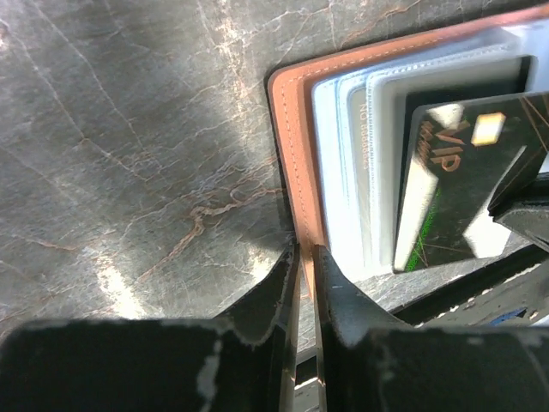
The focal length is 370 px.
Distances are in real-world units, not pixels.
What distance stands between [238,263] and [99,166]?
62 mm

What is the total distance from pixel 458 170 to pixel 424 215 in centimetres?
2.3

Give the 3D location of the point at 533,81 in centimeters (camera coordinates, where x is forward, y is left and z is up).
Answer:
(12.9, -9.7, 4.7)

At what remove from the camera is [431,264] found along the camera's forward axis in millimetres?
165

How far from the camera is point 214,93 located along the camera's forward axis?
105 millimetres

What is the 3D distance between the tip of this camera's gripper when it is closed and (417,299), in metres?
0.117

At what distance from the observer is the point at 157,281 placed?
13.5 cm

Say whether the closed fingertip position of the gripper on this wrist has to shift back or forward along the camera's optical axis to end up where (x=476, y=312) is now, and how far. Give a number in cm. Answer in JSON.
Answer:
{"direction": "forward", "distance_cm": 13.2}

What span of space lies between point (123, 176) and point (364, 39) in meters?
0.083

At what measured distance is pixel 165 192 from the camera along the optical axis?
11.7 centimetres

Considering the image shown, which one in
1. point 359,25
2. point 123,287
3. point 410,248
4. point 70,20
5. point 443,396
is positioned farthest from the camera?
point 410,248

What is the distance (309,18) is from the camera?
4.06 inches

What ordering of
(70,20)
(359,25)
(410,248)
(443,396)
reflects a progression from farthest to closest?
1. (410,248)
2. (359,25)
3. (70,20)
4. (443,396)

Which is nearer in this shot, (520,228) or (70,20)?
(70,20)

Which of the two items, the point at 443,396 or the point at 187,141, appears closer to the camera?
the point at 443,396

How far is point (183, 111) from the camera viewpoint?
0.344 ft

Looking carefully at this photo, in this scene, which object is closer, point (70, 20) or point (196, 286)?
point (70, 20)

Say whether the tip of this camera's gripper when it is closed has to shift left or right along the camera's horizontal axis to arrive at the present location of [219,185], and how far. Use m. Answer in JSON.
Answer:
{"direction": "left", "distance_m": 0.031}

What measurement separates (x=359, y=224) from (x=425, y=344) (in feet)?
0.383

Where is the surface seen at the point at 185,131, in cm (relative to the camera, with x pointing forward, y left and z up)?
(10.8, 2.5, 2.1)

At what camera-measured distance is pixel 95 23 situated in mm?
87

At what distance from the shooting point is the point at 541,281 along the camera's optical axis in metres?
0.305

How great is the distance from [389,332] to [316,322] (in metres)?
0.081

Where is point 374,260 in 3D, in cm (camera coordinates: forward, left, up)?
(16.0, -4.4, -2.4)

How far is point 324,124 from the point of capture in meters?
0.118

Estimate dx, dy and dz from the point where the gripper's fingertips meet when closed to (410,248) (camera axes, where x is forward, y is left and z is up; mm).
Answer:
(7, -46, 1)

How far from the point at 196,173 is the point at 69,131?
35 mm
